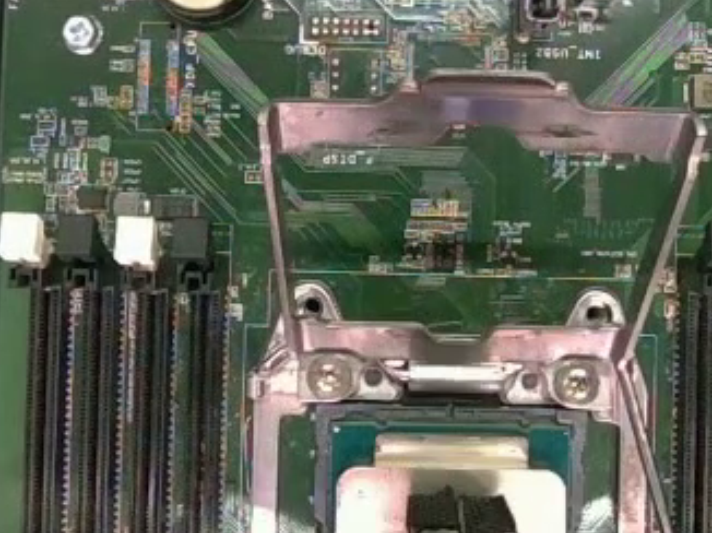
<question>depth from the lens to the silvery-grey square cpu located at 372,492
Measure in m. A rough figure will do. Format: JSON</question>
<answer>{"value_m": 0.16}</answer>
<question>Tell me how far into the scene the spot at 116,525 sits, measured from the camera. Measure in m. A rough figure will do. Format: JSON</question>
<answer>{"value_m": 0.17}</answer>
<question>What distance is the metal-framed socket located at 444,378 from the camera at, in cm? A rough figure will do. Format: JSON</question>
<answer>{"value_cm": 16}</answer>
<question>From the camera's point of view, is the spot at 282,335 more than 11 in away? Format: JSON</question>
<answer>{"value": false}</answer>
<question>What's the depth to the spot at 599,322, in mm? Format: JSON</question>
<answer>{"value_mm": 167}</answer>
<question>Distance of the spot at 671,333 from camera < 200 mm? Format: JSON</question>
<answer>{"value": true}</answer>
